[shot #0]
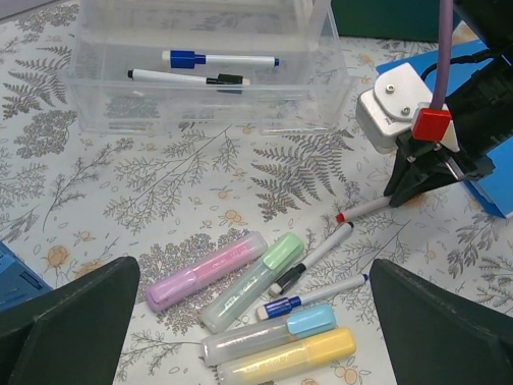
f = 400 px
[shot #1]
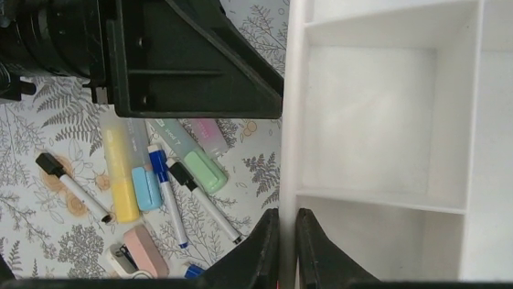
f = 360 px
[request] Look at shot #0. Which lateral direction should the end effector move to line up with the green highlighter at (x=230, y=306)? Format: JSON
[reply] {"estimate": "left"}
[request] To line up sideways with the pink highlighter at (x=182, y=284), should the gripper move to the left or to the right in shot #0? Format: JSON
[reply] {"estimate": "left"}
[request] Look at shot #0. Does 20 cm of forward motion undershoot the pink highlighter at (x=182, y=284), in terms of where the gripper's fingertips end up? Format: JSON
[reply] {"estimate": false}
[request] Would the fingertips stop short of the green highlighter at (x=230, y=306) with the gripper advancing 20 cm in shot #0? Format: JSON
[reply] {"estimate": false}
